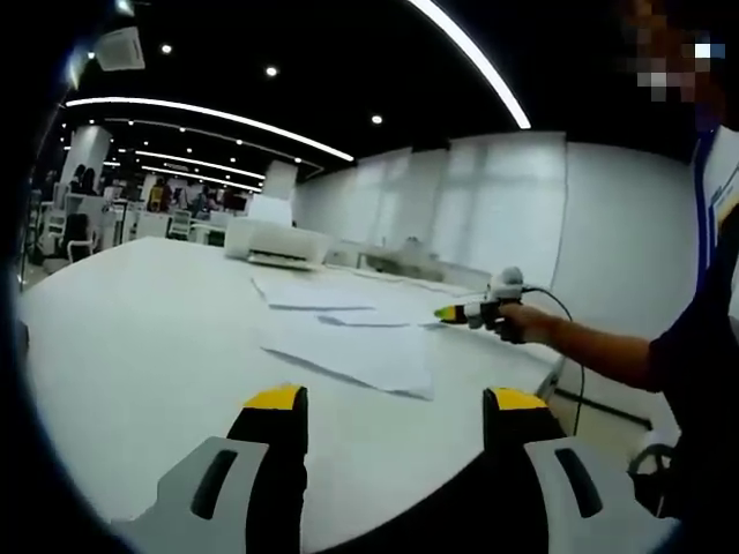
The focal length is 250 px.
closer one? point (567, 231) / the printer @ (275, 241)
Answer in a sentence.

Of point (567, 231) and the printer @ (275, 241), the shallower in depth is the printer @ (275, 241).

Guess how far point (307, 223) is from the lens. Answer in a sentence.

The distance between the camera and point (307, 223) comes out to 6.01 meters.

In this image, is point (549, 167) over 1.3 meters away from the camera?

Yes.

quick check: point (381, 162) or point (207, 230) closer to cam? Answer in a sentence.

Between point (381, 162) and point (207, 230), the one closer to the camera is point (207, 230).

What's the range from the camera to point (515, 374)? Answer in a sentence.

Measured from the camera, point (515, 374) is 0.32 meters away.

How far off is point (381, 162) from the printer @ (275, 241)? Answer in a sentence.

A straight line from the printer @ (275, 241) to point (381, 162) would be 3.92 meters long.

